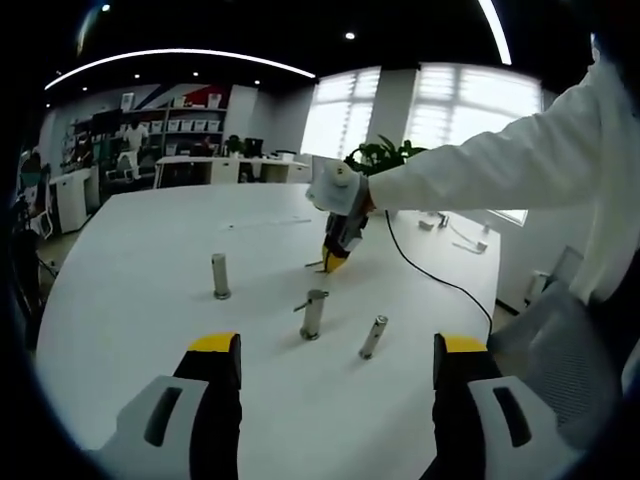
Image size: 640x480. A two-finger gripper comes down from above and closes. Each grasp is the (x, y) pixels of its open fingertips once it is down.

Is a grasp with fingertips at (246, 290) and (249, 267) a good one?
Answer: No

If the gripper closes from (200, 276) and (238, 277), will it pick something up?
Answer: Yes

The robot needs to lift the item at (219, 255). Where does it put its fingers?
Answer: [[207, 275], [232, 274]]

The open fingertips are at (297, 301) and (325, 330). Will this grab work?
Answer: Yes

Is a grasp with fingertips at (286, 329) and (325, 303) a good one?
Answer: Yes

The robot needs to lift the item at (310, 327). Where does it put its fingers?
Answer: [[301, 299], [321, 331]]

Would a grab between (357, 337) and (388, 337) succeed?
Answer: Yes

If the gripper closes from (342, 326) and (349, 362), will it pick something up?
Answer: No

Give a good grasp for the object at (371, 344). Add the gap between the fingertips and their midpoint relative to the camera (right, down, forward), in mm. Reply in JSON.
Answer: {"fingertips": [[356, 338], [389, 336]], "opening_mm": 42, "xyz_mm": [45, 106, 220]}

